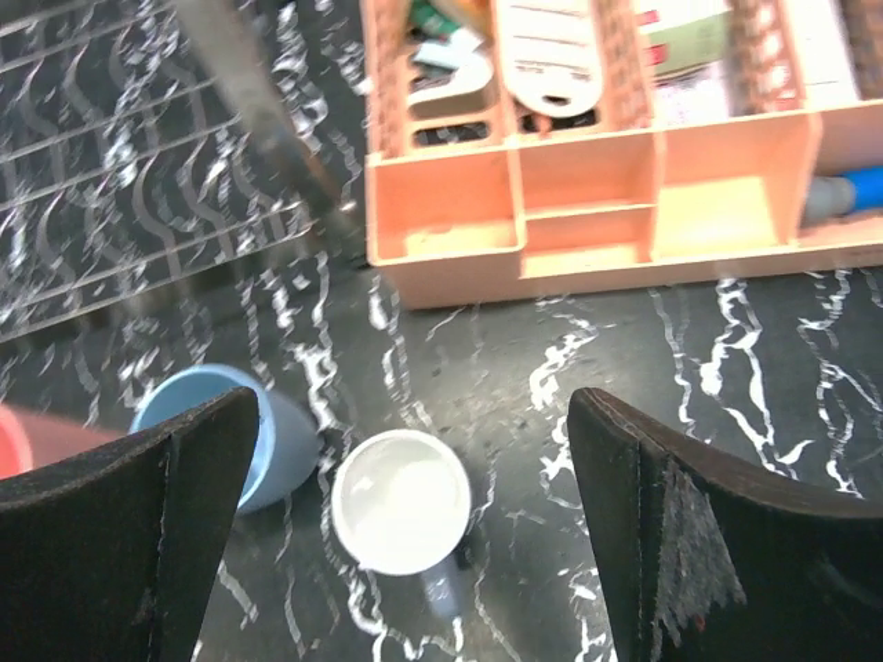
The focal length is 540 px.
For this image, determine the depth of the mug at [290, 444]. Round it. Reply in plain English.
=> Depth: 29 centimeters.
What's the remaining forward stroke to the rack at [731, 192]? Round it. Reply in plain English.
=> 20 centimeters forward.
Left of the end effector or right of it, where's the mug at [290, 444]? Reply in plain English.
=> Left!
